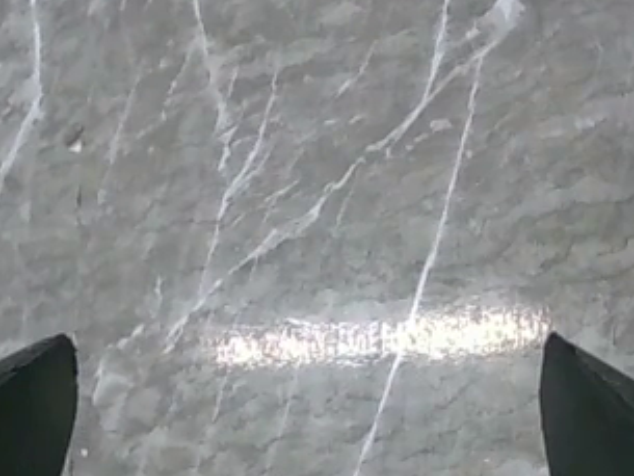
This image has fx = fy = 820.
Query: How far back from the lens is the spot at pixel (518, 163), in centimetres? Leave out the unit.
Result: 32.0
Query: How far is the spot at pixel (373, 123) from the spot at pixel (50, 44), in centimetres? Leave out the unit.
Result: 21.0
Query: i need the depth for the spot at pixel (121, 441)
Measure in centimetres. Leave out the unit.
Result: 38.7
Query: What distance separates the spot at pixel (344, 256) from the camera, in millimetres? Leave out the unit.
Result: 349
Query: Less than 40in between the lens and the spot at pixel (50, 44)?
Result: Yep.
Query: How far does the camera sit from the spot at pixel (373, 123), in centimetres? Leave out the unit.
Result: 35.4
